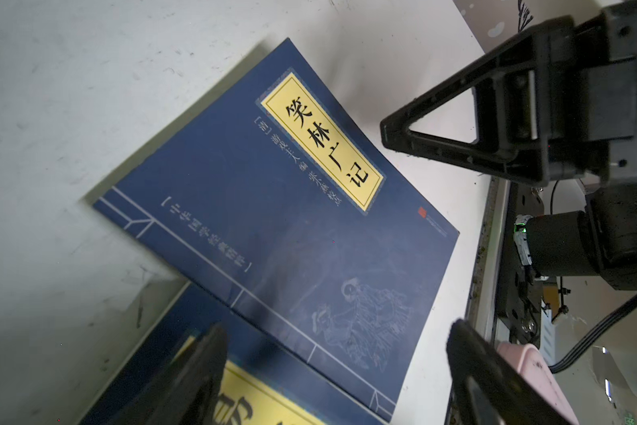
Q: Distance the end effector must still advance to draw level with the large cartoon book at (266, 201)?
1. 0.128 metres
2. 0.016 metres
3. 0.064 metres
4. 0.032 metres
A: 3
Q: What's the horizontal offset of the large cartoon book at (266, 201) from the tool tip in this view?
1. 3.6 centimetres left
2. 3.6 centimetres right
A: 1
